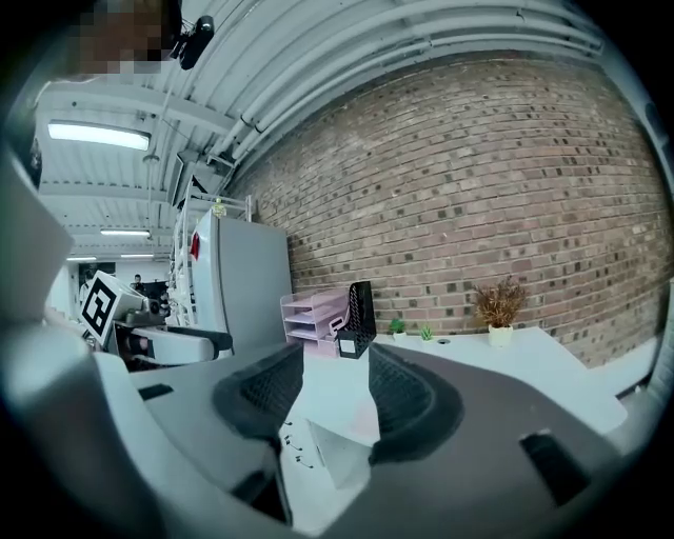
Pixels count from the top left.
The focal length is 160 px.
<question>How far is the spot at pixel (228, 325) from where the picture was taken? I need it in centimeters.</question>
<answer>I'd estimate 68.5 centimeters.</answer>
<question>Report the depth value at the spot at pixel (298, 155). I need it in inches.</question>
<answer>45.5 inches.</answer>
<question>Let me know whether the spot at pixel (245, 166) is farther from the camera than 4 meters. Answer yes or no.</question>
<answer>No.</answer>
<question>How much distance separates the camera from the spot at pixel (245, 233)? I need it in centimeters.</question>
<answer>Maybe 85.0 centimeters.</answer>
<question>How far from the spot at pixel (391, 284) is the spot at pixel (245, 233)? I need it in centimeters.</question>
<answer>Roughly 86.8 centimeters.</answer>
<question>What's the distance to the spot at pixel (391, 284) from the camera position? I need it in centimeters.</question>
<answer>80.1 centimeters.</answer>
